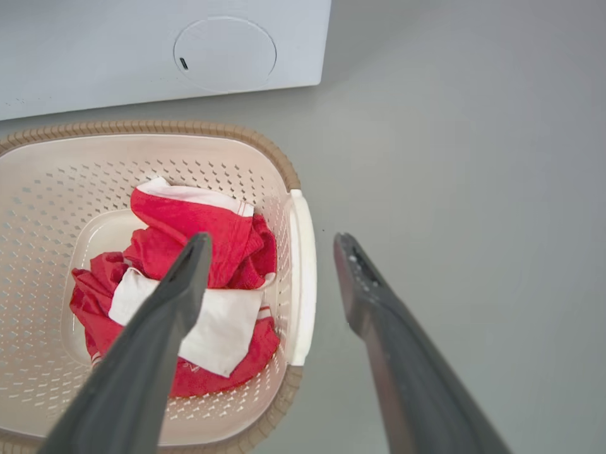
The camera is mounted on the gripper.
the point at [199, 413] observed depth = 23.4 cm
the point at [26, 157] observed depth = 25.1 cm
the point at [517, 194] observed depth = 41.4 cm
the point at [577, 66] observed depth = 47.1 cm
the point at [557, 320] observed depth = 37.3 cm
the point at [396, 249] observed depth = 38.8 cm
